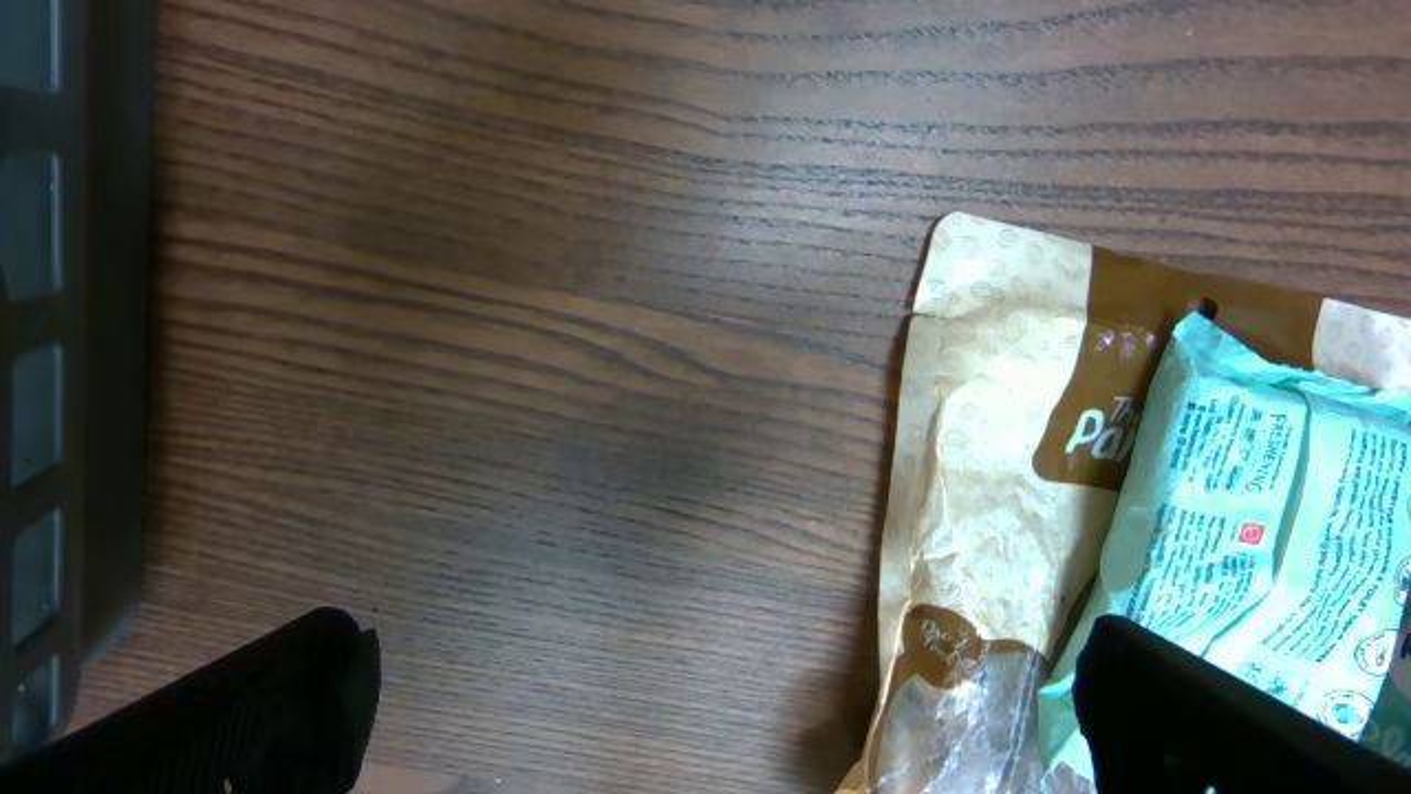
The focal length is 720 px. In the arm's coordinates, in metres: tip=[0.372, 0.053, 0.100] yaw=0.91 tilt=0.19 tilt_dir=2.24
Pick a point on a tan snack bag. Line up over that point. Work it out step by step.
Tan snack bag: pixel (1046, 318)
Going straight down, the gripper lands at: (686, 417)
Offset right in the image ~ 0.094 m
Offset up in the image ~ 0.029 m
Image right, in the arm's axes = (cos(yaw), sin(yaw)) = (cos(0.91), sin(0.91)) = (0.614, 0.790)
Image up, in the arm's axes = (-sin(yaw), cos(yaw)) = (-0.790, 0.614)
Move = offset right * image right + offset up * image up = 0.094 * (0.614, 0.790) + 0.029 * (-0.790, 0.614) = (0.035, 0.092) m
Goal = tip + move = (0.372, 0.053) + (0.035, 0.092) = (0.407, 0.145) m
Distance to move = sqrt(0.035**2 + 0.092**2) = 0.098 m
Lined up already (within 0.02 m)? 0.098 >= 0.02, so no
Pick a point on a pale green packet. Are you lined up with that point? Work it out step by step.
Pale green packet: pixel (1257, 550)
Going straight down, the gripper lands at: (686, 417)
Offset right in the image ~ 0.140 m
Offset up in the image ~ -0.023 m
Image right, in the arm's axes = (cos(yaw), sin(yaw)) = (cos(0.91), sin(0.91)) = (0.614, 0.790)
Image up, in the arm's axes = (-sin(yaw), cos(yaw)) = (-0.790, 0.614)
Move = offset right * image right + offset up * image up = 0.140 * (0.614, 0.790) + (-0.023) * (-0.790, 0.614) = (0.104, 0.096) m
Goal = tip + move = (0.372, 0.053) + (0.104, 0.096) = (0.476, 0.149) m
Distance to move = sqrt(0.104**2 + 0.096**2) = 0.142 m
Lined up (within 0.02 m)? 0.142 >= 0.02, so no
